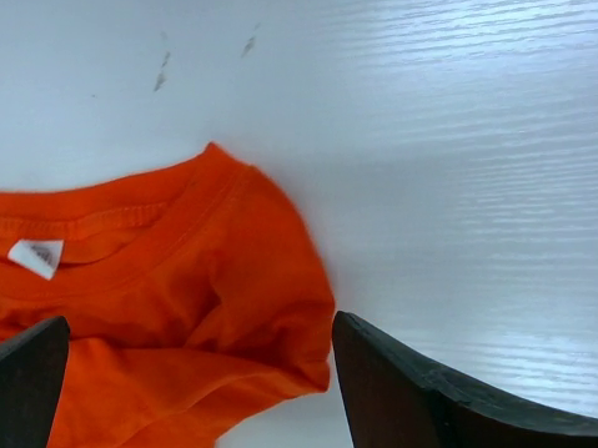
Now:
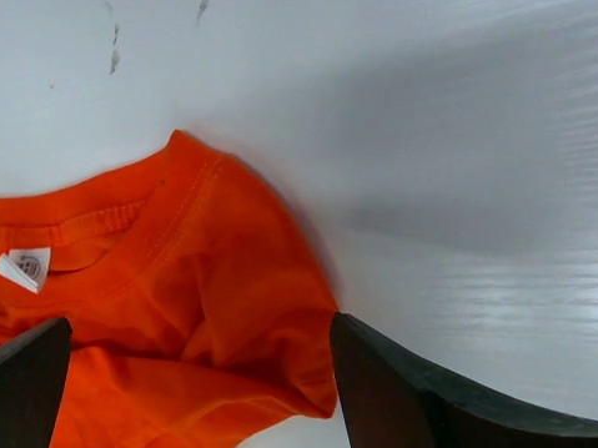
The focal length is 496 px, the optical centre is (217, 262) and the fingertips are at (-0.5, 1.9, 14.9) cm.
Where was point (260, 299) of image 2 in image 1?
[270, 290]
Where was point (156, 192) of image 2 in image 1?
[185, 194]
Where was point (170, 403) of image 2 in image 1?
[169, 387]
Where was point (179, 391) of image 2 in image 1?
[180, 374]
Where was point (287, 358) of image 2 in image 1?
[288, 343]
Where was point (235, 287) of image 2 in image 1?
[249, 279]
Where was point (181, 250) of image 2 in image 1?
[201, 245]
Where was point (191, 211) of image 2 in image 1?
[216, 213]
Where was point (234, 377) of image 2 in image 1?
[236, 359]
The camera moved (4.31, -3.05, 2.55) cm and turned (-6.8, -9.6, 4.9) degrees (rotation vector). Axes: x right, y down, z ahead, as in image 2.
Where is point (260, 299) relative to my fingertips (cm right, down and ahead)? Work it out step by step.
In image 1: (270, 290)
Lens distortion: small
Corrected for the turn = (270, 290) rotated by (6.8, 9.6, -4.9) degrees = (356, 223)
Disparity in x = 356 - 260 = 96 px
Pixels from centre = 356 - 217 = 139 px
Depth = (focal length * move right - pixels from centre * move ahead) / disparity = (496 * 4.31 - 139 * 2.55) / 96 = (2137.76 - 354.45) / 96 = 1783.31 / 96 = 18.6 cm
Right of the camera = (x - centre x) * depth / focal length = (260 - 217) * 18.6 / 496 = 1.6 cm
Down from the camera = (y - centre y) * depth / focal length = (299 - 262) * 18.6 / 496 = 1.4 cm
From the fingertips = (right, down, depth) - fingertips = (1.6, 1.4, 18.6) - (-0.5, 1.9, 14.9) = (2.1, -0.5, 3.7) cm
Between the fingers? no
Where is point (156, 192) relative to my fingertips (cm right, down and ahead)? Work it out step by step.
In image 1: (185, 194)
Lens distortion: small
Corrected for the turn = (185, 194) rotated by (6.8, 9.6, -4.9) degrees = (260, 132)
Disparity in x = 260 - 156 = 104 px
Pixels from centre = 260 - 217 = 43 px
Depth = (focal length * move right - pixels from centre * move ahead) / disparity = (496 * 4.31 - 43 * 2.55) / 104 = (2137.76 - 109.65) / 104 = 2028.11 / 104 = 19.5 cm
Right of the camera = (x - centre x) * depth / focal length = (156 - 217) * 19.5 / 496 = -2.4 cm
Down from the camera = (y - centre y) * depth / focal length = (192 - 262) * 19.5 / 496 = -2.8 cm
From the fingertips = (right, down, depth) - fingertips = (-2.4, -2.8, 19.5) - (-0.5, 1.9, 14.9) = (-1.9, -4.7, 4.6) cm
Between the fingers? no
